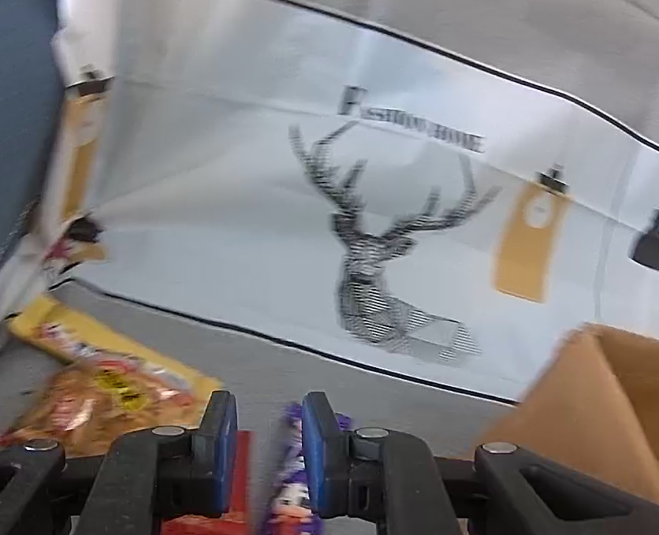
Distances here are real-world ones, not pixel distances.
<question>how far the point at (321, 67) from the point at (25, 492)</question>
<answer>0.443 meters.</answer>
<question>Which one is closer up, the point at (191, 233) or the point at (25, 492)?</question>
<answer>The point at (25, 492).</answer>
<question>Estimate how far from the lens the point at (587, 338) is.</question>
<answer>0.291 meters.</answer>
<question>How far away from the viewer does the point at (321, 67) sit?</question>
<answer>0.466 meters.</answer>
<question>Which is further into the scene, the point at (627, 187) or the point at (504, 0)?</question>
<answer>The point at (627, 187).</answer>
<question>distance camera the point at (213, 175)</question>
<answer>0.450 meters.</answer>
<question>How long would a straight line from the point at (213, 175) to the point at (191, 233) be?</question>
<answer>0.049 meters.</answer>
